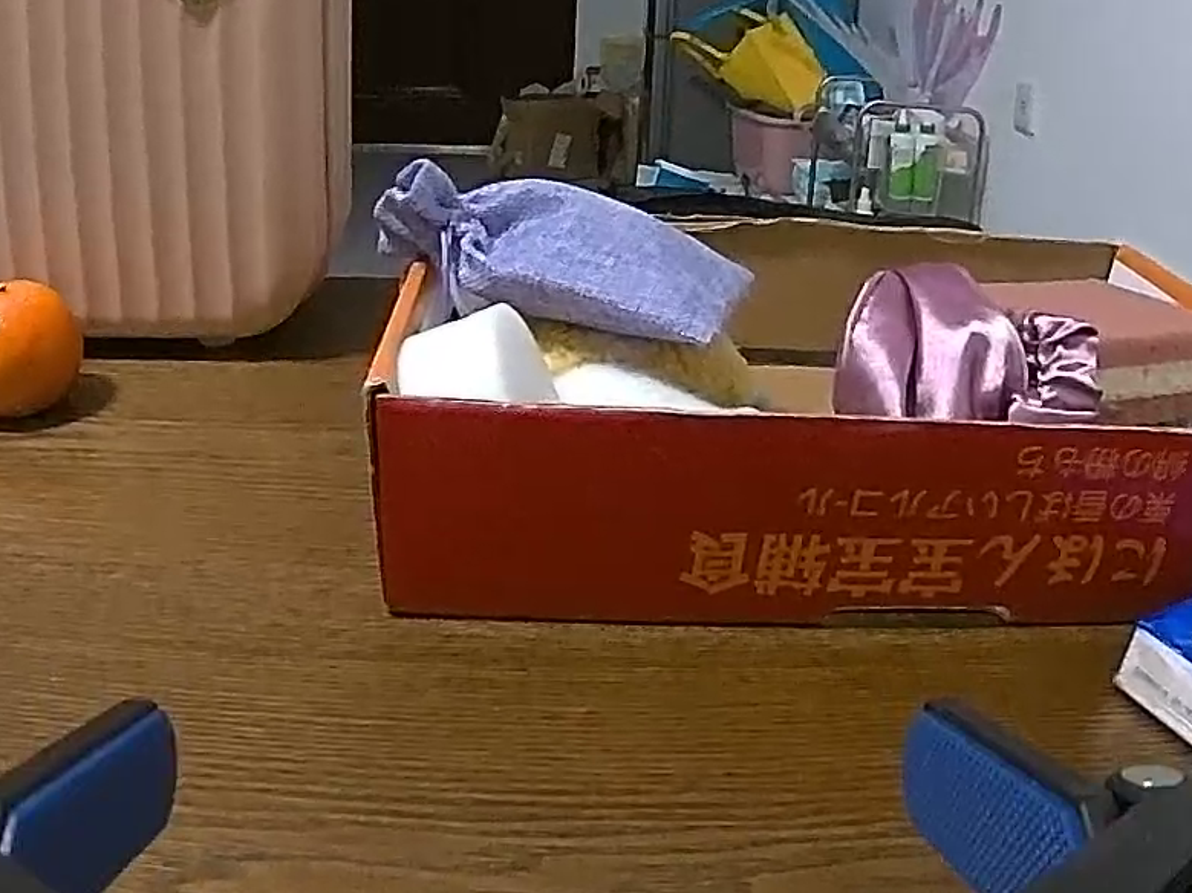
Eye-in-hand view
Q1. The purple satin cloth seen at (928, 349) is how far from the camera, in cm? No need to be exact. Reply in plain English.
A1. In this image, the depth of the purple satin cloth seen at (928, 349) is roughly 32 cm.

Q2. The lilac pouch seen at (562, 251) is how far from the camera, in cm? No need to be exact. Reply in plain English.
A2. In this image, the depth of the lilac pouch seen at (562, 251) is roughly 37 cm.

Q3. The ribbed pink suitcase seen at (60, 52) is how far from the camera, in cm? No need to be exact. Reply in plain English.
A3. In this image, the depth of the ribbed pink suitcase seen at (60, 52) is roughly 45 cm.

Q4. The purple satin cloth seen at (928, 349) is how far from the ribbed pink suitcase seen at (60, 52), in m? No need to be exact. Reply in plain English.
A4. A string stretched from the ribbed pink suitcase seen at (60, 52) to the purple satin cloth seen at (928, 349) would measure 0.38 m.

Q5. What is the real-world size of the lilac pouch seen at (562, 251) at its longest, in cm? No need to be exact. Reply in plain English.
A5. At full length, the lilac pouch seen at (562, 251) measures close to 13 cm.

